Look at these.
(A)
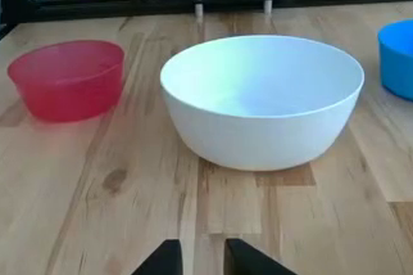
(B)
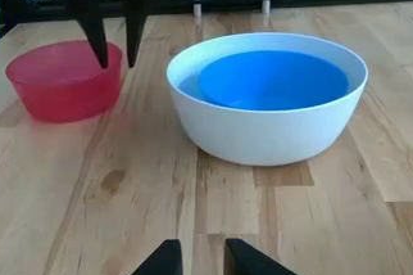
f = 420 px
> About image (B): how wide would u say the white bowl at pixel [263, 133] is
The span of the white bowl at pixel [263, 133] from edge to edge is 5.6 inches.
